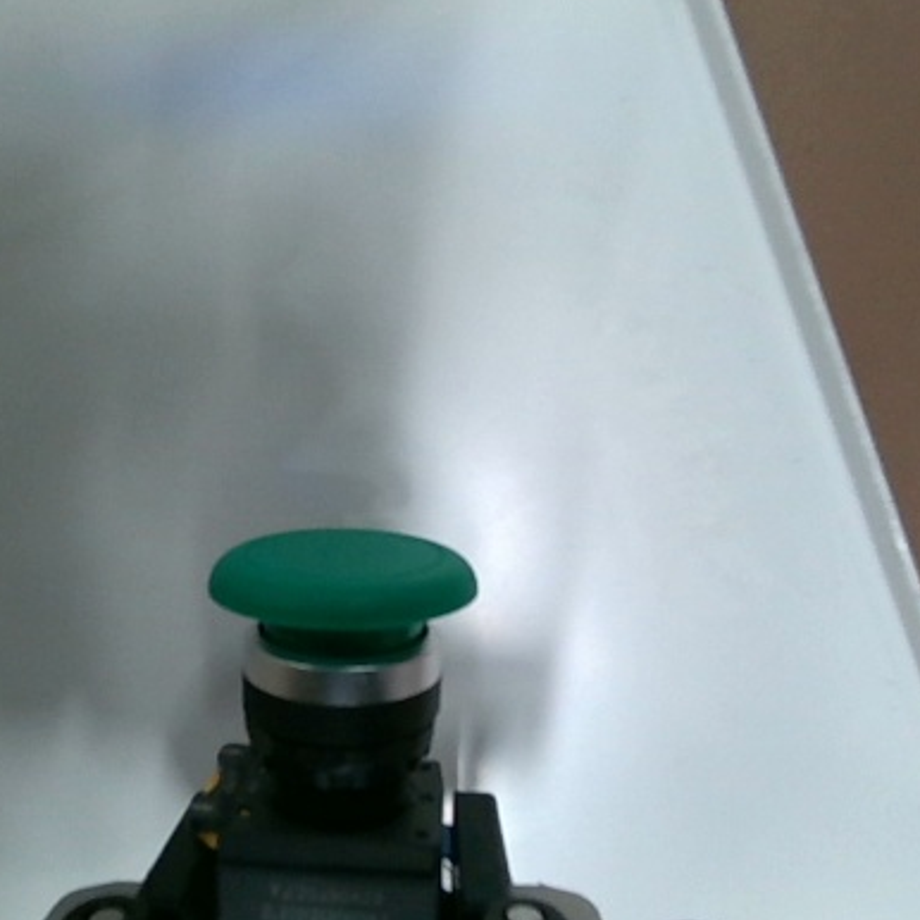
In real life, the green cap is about 4.0 cm long.
